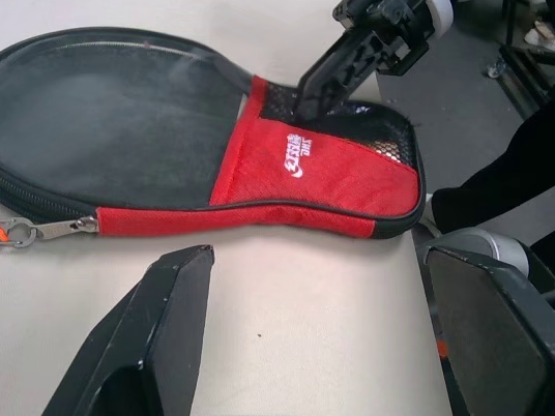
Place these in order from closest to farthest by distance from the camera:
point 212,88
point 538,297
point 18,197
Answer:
point 538,297 < point 18,197 < point 212,88

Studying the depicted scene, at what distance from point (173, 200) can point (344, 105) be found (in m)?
0.142

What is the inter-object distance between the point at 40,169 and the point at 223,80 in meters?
0.138

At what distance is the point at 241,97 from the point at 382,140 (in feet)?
0.338

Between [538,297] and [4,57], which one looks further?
[4,57]

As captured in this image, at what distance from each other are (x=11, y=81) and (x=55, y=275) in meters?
0.142

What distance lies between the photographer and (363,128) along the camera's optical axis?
0.921 ft

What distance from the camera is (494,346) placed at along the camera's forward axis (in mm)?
70

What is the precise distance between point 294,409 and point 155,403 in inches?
5.74

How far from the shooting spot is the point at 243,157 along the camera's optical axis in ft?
0.826

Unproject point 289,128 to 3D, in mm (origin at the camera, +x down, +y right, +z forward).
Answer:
(-52, 8, 270)

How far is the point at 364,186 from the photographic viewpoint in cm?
24.8

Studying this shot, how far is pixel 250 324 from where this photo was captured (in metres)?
0.212

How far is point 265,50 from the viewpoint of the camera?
1.207 feet

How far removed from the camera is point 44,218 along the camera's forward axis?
0.713ft

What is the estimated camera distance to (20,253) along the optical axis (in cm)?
21.5

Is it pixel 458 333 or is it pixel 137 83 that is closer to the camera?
pixel 458 333

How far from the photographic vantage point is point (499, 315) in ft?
0.228

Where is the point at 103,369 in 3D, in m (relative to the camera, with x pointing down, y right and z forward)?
(0.024, -0.026, 0.059)

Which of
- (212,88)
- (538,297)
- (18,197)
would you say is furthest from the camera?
(212,88)

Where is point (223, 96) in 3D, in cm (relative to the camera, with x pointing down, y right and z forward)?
(-7.9, -3.8, 29.0)

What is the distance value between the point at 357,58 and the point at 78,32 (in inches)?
8.17
